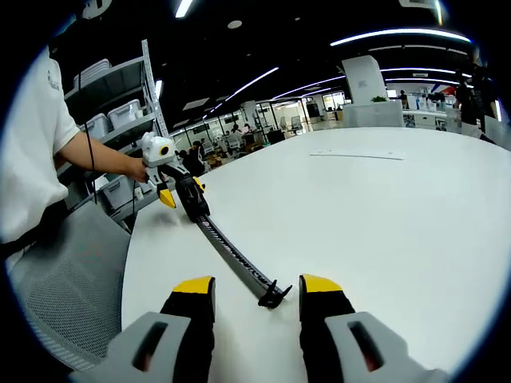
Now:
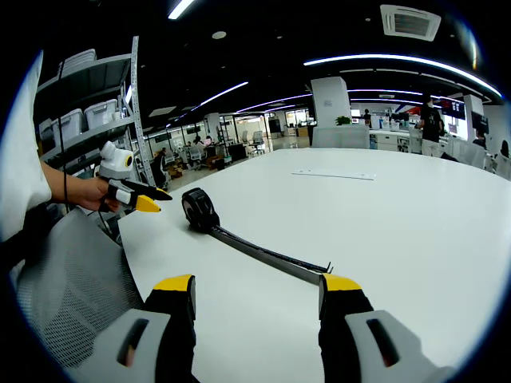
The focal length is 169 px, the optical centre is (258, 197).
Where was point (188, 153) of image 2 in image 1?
[227, 142]
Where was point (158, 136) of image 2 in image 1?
[196, 128]
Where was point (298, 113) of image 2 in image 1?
[335, 96]
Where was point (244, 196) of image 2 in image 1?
[249, 182]
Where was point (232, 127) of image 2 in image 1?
[270, 113]
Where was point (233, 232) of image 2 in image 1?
[220, 222]
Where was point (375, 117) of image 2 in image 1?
[412, 98]
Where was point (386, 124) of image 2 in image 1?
[423, 105]
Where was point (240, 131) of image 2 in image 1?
[278, 117]
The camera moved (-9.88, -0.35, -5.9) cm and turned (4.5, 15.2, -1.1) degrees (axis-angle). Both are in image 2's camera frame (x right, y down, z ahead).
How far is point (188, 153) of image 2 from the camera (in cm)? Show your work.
In image 1: (227, 142)
Lens distortion: too large to triangulate
Estimated depth ~ 506.2 cm
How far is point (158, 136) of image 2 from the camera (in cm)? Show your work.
In image 1: (196, 128)
Lens distortion: too large to triangulate
Estimated depth ~ 476.3 cm
